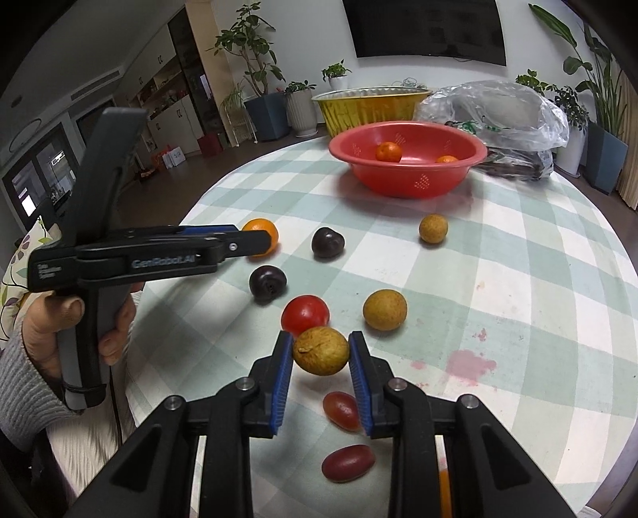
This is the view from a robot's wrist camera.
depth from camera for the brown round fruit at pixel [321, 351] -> 108 millimeters
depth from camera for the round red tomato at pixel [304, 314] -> 150 millimeters
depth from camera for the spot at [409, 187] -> 230 millimeters
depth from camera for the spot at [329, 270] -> 206 millimeters
